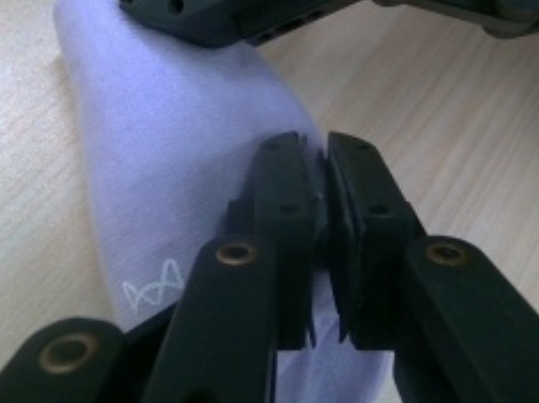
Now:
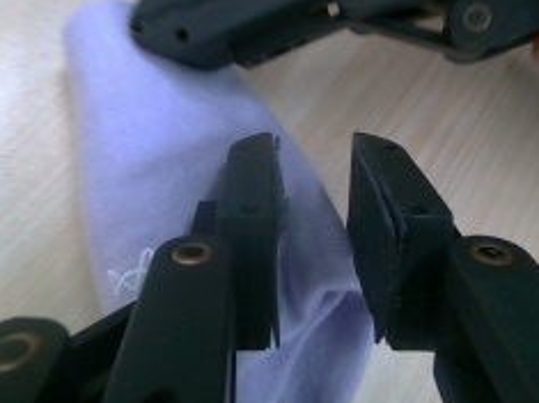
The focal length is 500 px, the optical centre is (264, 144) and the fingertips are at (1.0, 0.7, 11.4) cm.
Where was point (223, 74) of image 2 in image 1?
[230, 54]
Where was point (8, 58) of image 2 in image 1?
out of view
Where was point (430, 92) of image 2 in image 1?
[463, 82]
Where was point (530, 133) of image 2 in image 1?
out of view
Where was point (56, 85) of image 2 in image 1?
[52, 75]
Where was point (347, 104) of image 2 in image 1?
[373, 95]
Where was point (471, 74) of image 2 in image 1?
[508, 62]
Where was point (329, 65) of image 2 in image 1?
[353, 51]
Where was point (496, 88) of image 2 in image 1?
[535, 78]
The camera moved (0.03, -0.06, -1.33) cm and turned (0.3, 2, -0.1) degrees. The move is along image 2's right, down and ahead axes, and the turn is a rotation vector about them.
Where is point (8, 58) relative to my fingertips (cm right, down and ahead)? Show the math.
In image 1: out of view, so can't triangulate
Depth ≈ 11.9 cm
Right of the camera = (x - centre x) × depth / focal length = (8 - 264) × 11.9 / 500 = -6.1 cm
Down from the camera = (y - centre y) × depth / focal length = (58 - 144) × 11.9 / 500 = -2.0 cm
From the fingertips = (right, down, depth) - fingertips = (-6.1, -2.0, 11.9) - (1.0, 0.7, 11.4) = (-7.1, -2.7, 0.5) cm
If I closed now, would that point be between the fingertips? no
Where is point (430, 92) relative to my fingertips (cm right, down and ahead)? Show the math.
In image 1: (463, 82)
Lens distortion: small, but there's too little parallax to triangulate reliably
Depth ≈ 17.9 cm
Right of the camera = (x - centre x) × depth / focal length = (430 - 264) × 17.9 / 500 = 5.9 cm
Down from the camera = (y - centre y) × depth / focal length = (92 - 144) × 17.9 / 500 = -1.9 cm
From the fingertips = (right, down, depth) - fingertips = (5.9, -1.9, 17.9) - (1.0, 0.7, 11.4) = (4.9, -2.6, 6.5) cm
If I closed now, would that point be between the fingertips? no
